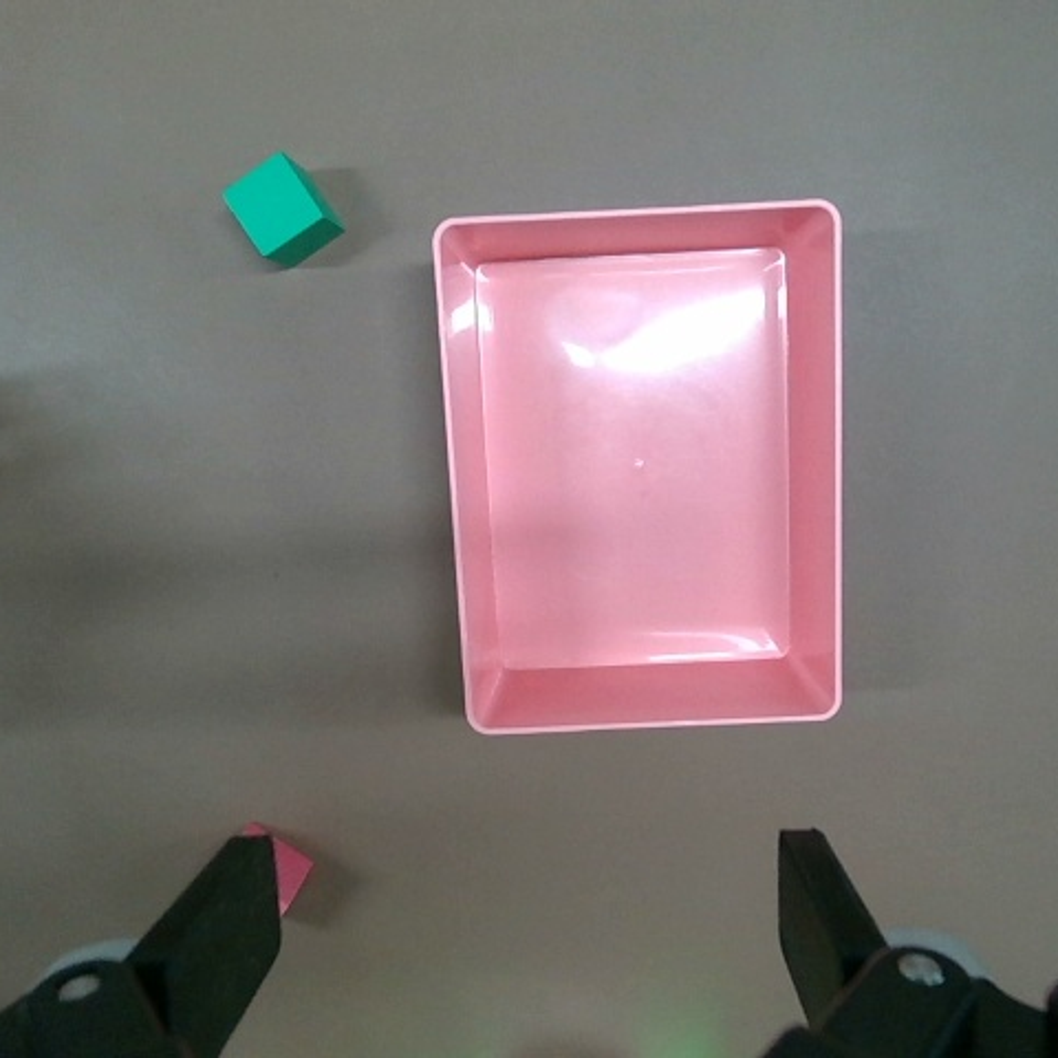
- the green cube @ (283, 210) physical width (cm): 5.6
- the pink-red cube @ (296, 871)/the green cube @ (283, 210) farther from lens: pink-red cube
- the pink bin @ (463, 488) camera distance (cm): 55.3
